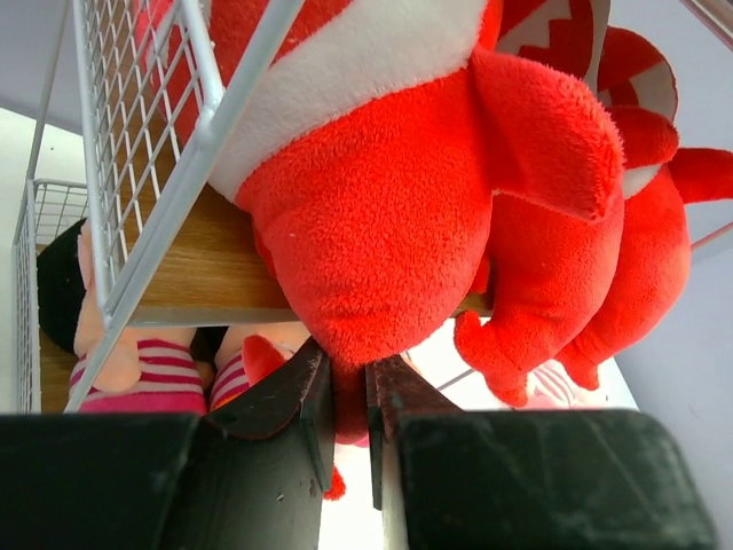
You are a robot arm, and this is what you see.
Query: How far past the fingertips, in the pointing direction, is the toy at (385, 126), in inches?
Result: Approx. 0.4 in.
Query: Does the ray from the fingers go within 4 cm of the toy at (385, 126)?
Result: No.
